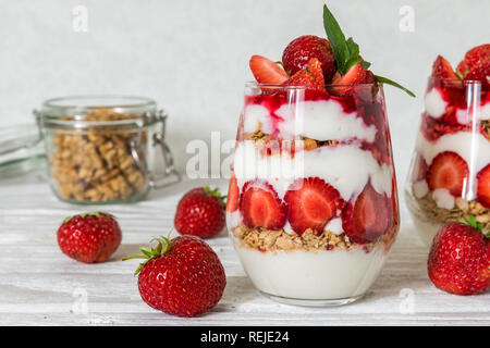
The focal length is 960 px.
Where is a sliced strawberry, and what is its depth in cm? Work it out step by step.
Location: (311, 204)
Opposite edges: (290, 223), (332, 186)
Size in pixels = sqrt((332 - 290)^2 + (223 - 186)^2) = 56 px
True size: about 2.6 cm
Depth = focal length * true size / size in pixels = 960 * 2.6 / 56 = 44.6 cm
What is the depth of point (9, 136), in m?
0.780
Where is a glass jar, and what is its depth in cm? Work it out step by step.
Location: (314, 191)
Opposite edges: (314, 91), (314, 305)
Size in pixels = 305 - 91 = 214 px
True size: about 9.9 cm
Depth = focal length * true size / size in pixels = 960 * 9.9 / 214 = 44.4 cm
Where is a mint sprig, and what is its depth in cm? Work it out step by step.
Location: (348, 50)
Opposite edges: (323, 25), (414, 96)
Size in pixels = sqrt((414 - 323)^2 + (96 - 25)^2) = 115 px
True size: about 5.4 cm
Depth = focal length * true size / size in pixels = 960 * 5.4 / 115 = 45.1 cm
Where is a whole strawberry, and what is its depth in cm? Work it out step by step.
Location: (181, 276)
Opposite edges: (123, 259), (224, 286)
Size in pixels = sqrt((224 - 123)^2 + (286 - 259)^2) = 105 px
True size: about 4.8 cm
Depth = focal length * true size / size in pixels = 960 * 4.8 / 105 = 43.9 cm
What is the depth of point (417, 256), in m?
0.546
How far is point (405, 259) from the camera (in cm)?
53.9
